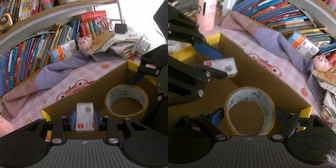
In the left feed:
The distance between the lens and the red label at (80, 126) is 12.8 centimeters.
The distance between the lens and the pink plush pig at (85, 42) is 47.5 centimeters.
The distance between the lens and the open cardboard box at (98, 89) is 21.8 centimeters.
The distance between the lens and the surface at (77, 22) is 49.7 centimeters.
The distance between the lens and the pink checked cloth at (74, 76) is 43.6 centimeters.
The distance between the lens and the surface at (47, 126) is 8.6 centimeters.
